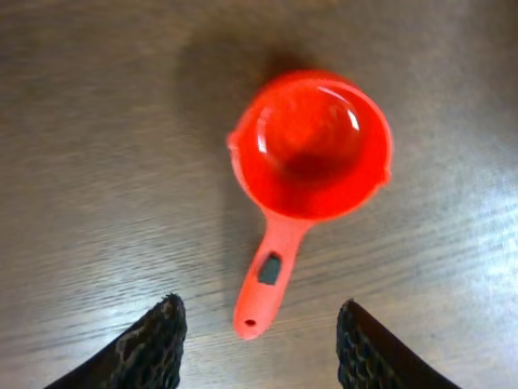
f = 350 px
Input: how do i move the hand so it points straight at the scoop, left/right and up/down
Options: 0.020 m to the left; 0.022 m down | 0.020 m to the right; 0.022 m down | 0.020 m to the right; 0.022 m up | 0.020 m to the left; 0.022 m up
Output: 0.020 m to the right; 0.022 m up
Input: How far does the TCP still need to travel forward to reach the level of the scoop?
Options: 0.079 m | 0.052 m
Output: 0.079 m
